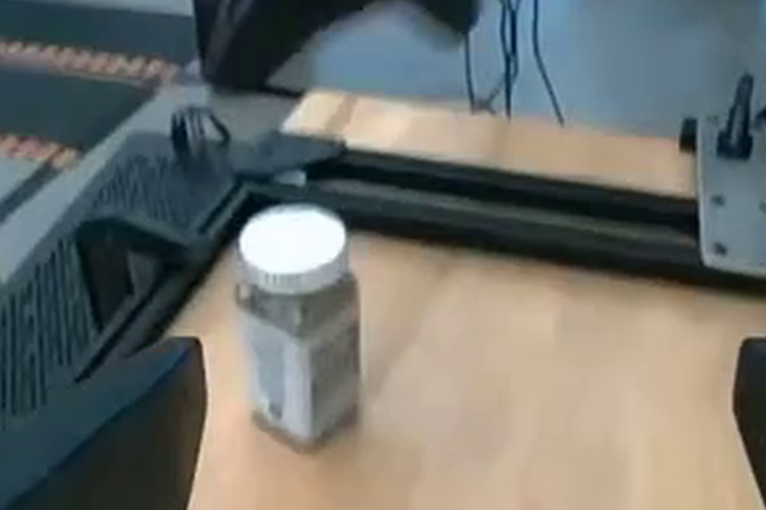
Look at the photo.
Edge to edge, the white-lidded spice jar spans 5 centimetres.
Edge to edge, the white lid @ (293, 243) spans 4 centimetres.
Along its longest axis, the white-lidded spice jar measures 11 centimetres.
The straight-line distance between the white-lidded spice jar @ (298, 295) and the white lid @ (293, 243) is 2 centimetres.
